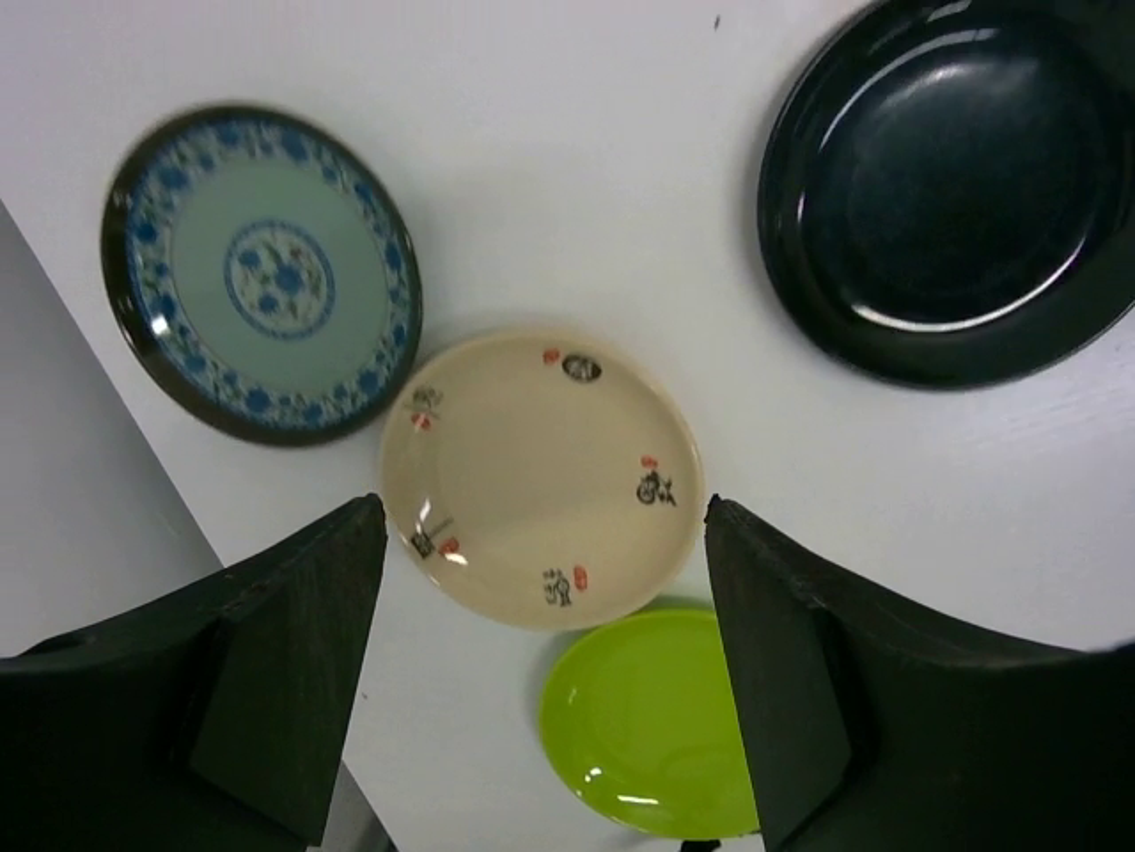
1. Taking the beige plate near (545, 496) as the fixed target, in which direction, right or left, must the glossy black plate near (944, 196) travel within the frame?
left
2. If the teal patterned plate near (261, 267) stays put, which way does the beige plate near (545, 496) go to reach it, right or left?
left
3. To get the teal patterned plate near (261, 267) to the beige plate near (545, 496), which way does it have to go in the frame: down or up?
down
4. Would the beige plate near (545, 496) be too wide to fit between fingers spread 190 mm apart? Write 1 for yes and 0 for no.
0
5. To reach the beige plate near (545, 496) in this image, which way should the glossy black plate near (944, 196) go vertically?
down
